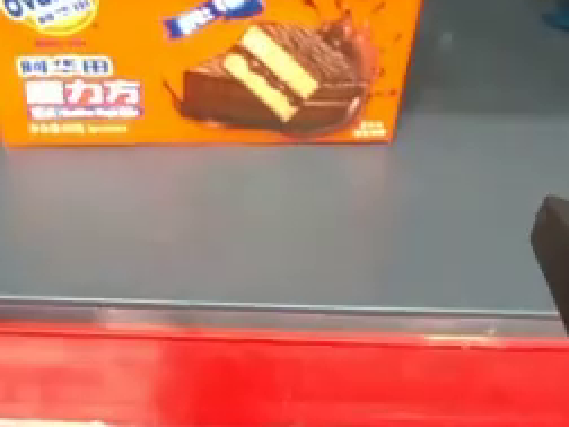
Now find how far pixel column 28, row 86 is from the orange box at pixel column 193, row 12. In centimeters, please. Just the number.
7.7
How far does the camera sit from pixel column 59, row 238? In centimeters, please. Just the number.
28.0
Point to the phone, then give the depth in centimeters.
Not found
